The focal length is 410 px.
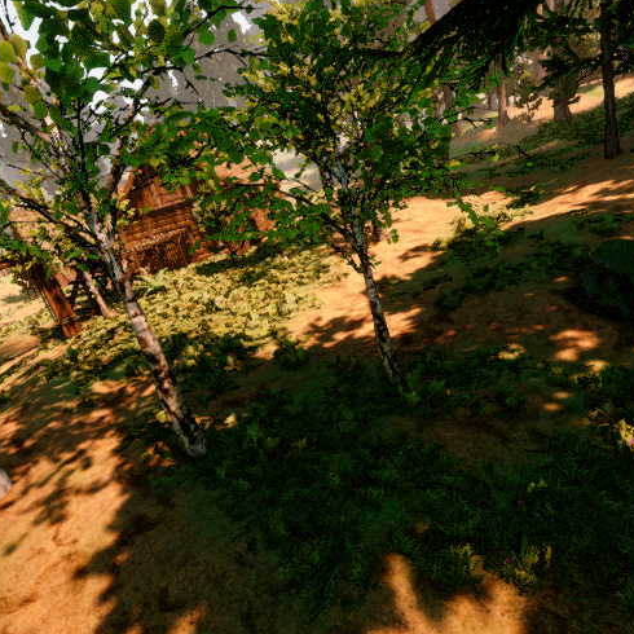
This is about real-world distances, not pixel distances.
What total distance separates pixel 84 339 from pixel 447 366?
12.3 m

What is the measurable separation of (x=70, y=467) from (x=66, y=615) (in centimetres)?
318

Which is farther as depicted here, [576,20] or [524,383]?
[576,20]

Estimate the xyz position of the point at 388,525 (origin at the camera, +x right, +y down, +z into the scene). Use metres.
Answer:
(0.71, 2.10, 4.15)

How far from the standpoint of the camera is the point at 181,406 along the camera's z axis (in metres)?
5.95

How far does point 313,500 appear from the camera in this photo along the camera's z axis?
4.69m

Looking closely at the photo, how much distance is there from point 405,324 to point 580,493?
5.10 meters

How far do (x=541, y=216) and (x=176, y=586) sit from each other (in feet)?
38.4

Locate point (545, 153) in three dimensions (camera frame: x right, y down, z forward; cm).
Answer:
(1002, -720, 1891)

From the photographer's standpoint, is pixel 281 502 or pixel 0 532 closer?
pixel 281 502

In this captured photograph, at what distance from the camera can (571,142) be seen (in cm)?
1938

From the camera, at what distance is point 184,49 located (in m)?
4.26

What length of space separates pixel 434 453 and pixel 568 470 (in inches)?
52.4

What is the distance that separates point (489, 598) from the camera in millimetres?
3353

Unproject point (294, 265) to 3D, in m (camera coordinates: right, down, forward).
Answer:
(-0.86, -1.82, 14.96)

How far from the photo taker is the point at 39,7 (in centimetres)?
258

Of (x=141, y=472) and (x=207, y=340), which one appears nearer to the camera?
(x=141, y=472)

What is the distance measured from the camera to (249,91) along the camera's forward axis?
483 centimetres

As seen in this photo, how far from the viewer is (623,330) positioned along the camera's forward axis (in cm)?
620

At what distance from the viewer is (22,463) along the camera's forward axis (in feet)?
24.0

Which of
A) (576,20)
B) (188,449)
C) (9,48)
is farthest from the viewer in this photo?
(576,20)

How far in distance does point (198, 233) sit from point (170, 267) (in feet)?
9.90

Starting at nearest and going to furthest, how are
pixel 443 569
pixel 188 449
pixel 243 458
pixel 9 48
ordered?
pixel 9 48 < pixel 443 569 < pixel 243 458 < pixel 188 449
